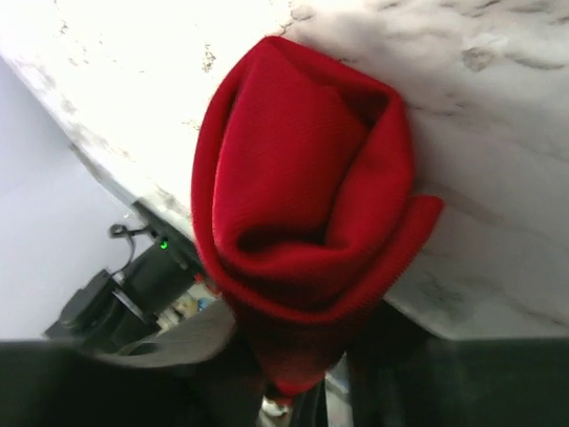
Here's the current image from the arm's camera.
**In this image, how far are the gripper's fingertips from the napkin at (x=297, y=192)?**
About 7.6 cm.

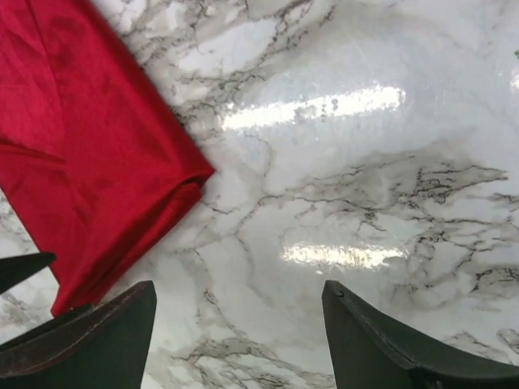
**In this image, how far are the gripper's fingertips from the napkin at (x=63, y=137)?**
About 27.1 cm.

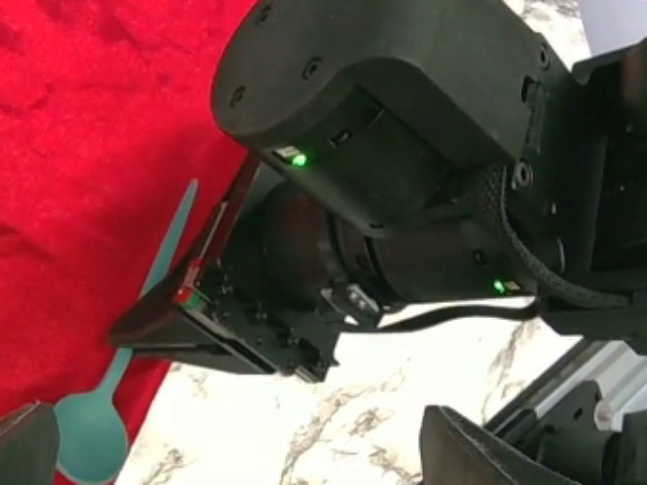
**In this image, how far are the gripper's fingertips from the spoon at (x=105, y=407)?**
About 22.8 cm.

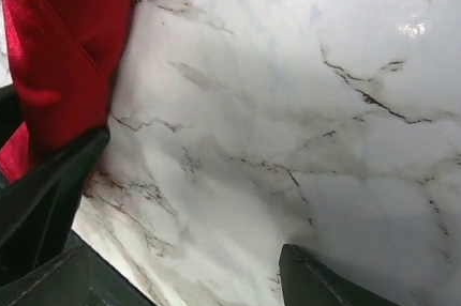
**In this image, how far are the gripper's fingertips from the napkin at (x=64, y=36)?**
About 8.6 cm.

